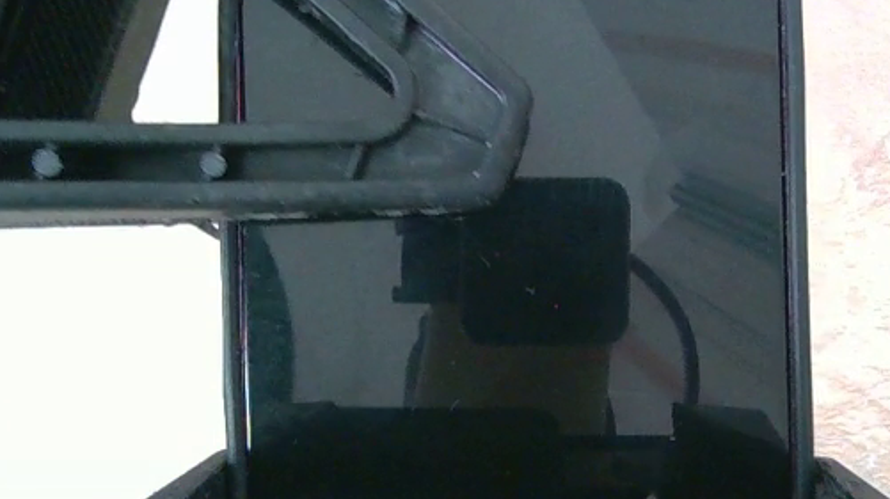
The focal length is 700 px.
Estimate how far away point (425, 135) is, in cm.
8.8
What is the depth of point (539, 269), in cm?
9.0
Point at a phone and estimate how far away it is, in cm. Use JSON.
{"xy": [521, 419], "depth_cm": 8.9}
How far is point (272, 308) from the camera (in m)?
0.089
